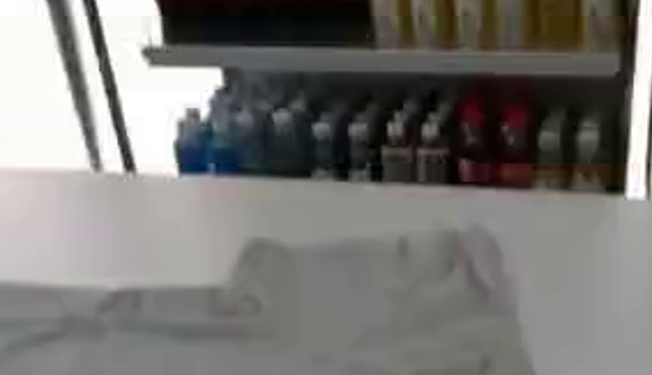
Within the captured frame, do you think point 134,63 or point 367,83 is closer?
point 367,83

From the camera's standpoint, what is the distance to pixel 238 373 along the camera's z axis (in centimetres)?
42.4

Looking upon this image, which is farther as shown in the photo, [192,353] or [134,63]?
[134,63]

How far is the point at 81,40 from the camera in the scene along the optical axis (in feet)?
7.720

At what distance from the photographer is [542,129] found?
1388 millimetres

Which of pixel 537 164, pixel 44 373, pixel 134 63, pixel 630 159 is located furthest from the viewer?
pixel 134 63

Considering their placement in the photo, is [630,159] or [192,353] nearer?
[192,353]

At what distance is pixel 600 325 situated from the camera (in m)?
0.421

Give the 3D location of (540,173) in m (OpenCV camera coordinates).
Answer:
(0.387, -0.027, 1.348)

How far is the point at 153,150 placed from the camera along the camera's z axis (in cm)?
241.6

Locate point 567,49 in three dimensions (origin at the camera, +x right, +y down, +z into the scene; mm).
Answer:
(410, -235, 1274)

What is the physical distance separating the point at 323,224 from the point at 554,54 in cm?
80.5

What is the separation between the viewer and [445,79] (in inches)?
62.83

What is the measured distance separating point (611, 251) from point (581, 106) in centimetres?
103.0

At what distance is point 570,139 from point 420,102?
1.093 ft

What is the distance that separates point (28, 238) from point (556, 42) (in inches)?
37.03

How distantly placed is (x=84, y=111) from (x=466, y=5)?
1453 mm

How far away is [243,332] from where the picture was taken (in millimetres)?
461

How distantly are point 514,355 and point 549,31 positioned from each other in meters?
0.984

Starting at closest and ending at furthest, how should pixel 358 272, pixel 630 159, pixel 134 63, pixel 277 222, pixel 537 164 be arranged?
pixel 358 272 < pixel 277 222 < pixel 630 159 < pixel 537 164 < pixel 134 63

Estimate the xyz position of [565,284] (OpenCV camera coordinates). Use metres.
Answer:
(0.152, 0.061, 0.466)

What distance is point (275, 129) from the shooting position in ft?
4.969

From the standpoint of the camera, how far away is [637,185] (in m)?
1.194
